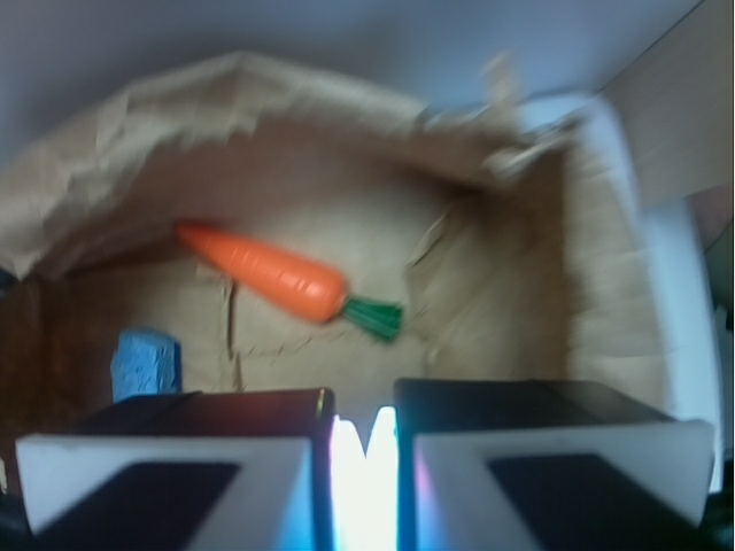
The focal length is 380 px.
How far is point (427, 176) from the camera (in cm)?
21.3
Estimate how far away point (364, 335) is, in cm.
21.4
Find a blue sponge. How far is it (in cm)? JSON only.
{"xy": [146, 361], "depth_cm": 20.1}
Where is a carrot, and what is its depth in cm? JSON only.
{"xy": [307, 287], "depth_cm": 19.3}
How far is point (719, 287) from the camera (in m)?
0.216
